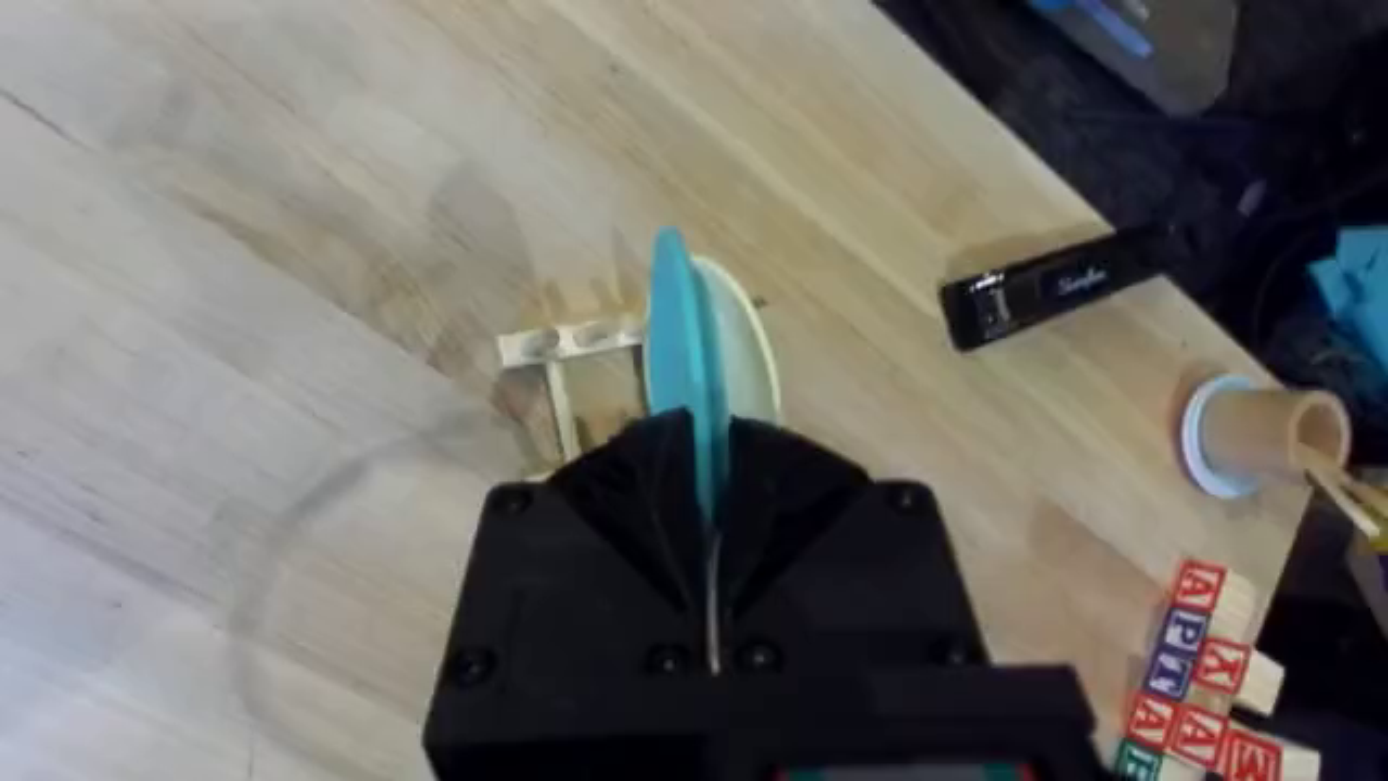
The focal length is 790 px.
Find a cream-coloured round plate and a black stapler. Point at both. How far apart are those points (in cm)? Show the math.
Cream-coloured round plate: pixel (744, 361), depth ≈ 29.5 cm
Black stapler: pixel (1055, 280), depth ≈ 42.7 cm
Offset in the image plane ≈ 18.0 cm
Depth offset = 42.7 - 29.5 = 13.2 cm
Total distance = sqrt(offset in the image plane^2 + depth offset^2) = sqrt(18.0^2 + 13.2^2) = 22.3 cm
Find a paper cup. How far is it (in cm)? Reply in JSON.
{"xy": [1254, 428], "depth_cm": 49.1}
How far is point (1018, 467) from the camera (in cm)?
48.6
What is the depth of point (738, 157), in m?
0.430
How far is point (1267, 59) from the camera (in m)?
1.850
